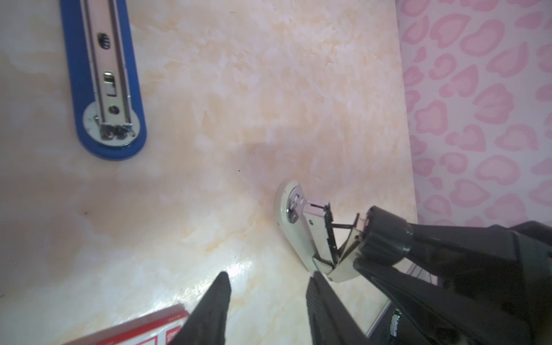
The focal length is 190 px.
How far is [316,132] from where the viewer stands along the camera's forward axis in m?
0.275

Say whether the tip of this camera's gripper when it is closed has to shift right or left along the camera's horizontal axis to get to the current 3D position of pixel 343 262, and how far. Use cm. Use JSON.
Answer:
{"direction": "right", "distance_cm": 6.2}

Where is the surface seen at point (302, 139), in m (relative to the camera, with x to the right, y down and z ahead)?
(0.044, -0.040, 0.253)

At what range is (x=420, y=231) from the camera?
0.135m

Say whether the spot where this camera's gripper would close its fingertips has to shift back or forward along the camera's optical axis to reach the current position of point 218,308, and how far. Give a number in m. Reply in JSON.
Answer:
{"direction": "back", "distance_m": 0.020}

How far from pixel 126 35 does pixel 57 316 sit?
171 mm

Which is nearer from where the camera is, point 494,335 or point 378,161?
point 494,335

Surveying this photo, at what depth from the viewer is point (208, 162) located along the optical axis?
0.564 feet

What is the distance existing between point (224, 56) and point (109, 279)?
192 millimetres

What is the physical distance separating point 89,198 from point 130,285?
60mm

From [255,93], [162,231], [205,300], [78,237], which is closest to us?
[205,300]

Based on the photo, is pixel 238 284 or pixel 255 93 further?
pixel 255 93

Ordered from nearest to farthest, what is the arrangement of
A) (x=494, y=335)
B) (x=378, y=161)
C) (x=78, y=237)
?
(x=494, y=335)
(x=78, y=237)
(x=378, y=161)

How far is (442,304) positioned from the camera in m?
0.109

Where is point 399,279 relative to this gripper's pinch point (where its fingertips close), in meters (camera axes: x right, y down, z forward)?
(0.084, 0.013, 0.029)

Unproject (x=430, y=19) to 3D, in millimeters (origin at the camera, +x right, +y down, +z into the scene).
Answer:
(444, -390, 529)

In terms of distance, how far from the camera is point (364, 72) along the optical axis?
38.8 centimetres

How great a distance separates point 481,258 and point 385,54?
49.1 cm

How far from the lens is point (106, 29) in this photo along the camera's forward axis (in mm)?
111

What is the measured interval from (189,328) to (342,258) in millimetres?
131

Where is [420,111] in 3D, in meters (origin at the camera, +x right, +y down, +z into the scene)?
(0.450, -0.168, 0.571)

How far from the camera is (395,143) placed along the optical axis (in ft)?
1.555

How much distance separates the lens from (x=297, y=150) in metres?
0.247

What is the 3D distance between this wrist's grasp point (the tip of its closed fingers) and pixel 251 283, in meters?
0.113

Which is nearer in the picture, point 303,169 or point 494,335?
point 494,335

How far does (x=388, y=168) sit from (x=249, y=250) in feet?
1.263

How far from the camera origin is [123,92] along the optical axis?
11.3cm
